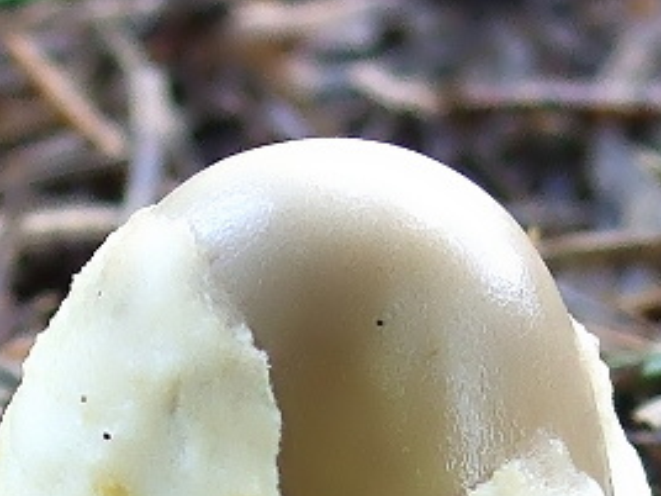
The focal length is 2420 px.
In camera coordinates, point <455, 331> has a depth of 123 millimeters.
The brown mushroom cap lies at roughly 122 millimeters from the camera.
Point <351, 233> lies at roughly 122 millimeters from the camera.
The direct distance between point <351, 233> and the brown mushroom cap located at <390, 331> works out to 5 millimeters.
